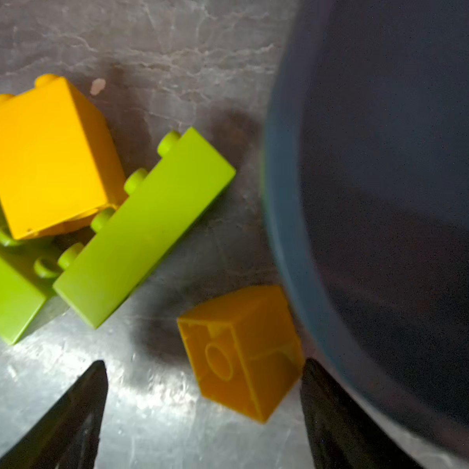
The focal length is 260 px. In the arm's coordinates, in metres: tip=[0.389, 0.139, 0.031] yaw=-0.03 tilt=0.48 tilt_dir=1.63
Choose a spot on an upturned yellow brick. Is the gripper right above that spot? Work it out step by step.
Upturned yellow brick: pixel (238, 353)
Spot straight below the gripper: (197, 365)
Error right in the picture ≈ 0.013 m
Error up in the picture ≈ 0.014 m
Picture right, in the arm's axes = (cos(yaw), sin(yaw)) = (cos(-0.03), sin(-0.03)) = (1.000, -0.030)
Picture up, in the arm's axes = (-sin(yaw), cos(yaw)) = (0.030, 1.000)
Move = error right × picture right + error up × picture up = 0.013 × (1.000, -0.030) + 0.014 × (0.030, 1.000) = (0.013, 0.014) m
Target = tip + move = (0.389, 0.139) + (0.013, 0.014) = (0.402, 0.153) m
Length of the move = √(0.013² + 0.014²) = 0.019 m
Lined up (within 0.02 m)? 0.019 < 0.02, so yes
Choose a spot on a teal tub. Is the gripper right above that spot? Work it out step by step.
Teal tub: pixel (438, 162)
Spot straight below the gripper: (197, 365)
Error right in the picture ≈ 0.094 m
Error up in the picture ≈ 0.074 m
Picture right, in the arm's axes = (cos(yaw), sin(yaw)) = (cos(-0.03), sin(-0.03)) = (1.000, -0.030)
Picture up, in the arm's axes = (-sin(yaw), cos(yaw)) = (0.030, 1.000)
Move = error right × picture right + error up × picture up = 0.094 × (1.000, -0.030) + 0.074 × (0.030, 1.000) = (0.096, 0.071) m
Target = tip + move = (0.389, 0.139) + (0.096, 0.071) = (0.485, 0.210) m
Length of the move = √(0.096² + 0.071²) = 0.119 m
Lined up (within 0.02 m)? 0.119 ≥ 0.02, so no
